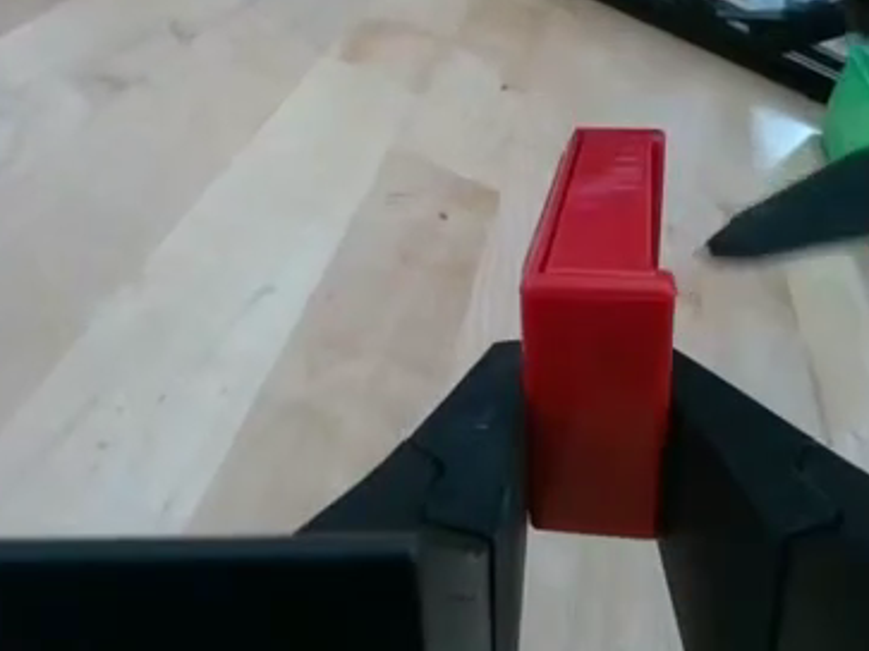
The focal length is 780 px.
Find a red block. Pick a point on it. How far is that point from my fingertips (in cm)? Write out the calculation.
Where the fingertips would meet: at (578, 372), depth: about 11.0 cm
Red block: at (602, 314), depth: about 7.4 cm
Forward = object depth - fingertip depth = 7.4 - 11.0 = -3.6 cm
Right of the fingertips: about -0.1 cm
Down from the fingertips: about -1.2 cm
Straight-line distance = sqrt(forward^2 + right^2 + down^2) = sqrt((-3.6)^2 + (-0.1)^2 + (-1.2)^2) = 3.8 cm
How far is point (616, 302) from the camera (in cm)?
7.3
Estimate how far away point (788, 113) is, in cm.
51.7
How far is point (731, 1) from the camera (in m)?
0.569
